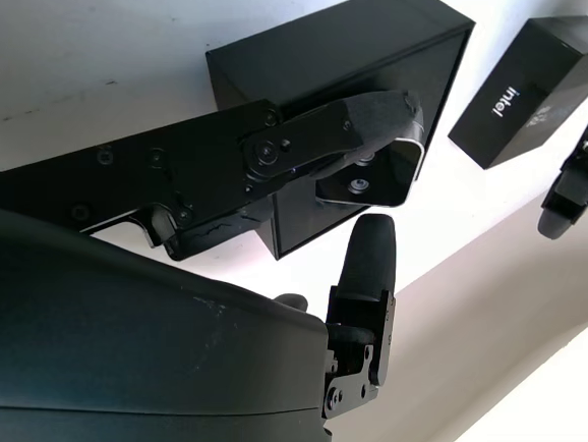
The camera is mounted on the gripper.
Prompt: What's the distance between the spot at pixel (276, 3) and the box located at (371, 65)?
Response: 1.5 inches

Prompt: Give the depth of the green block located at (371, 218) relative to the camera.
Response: No green block in view, so I can't say.

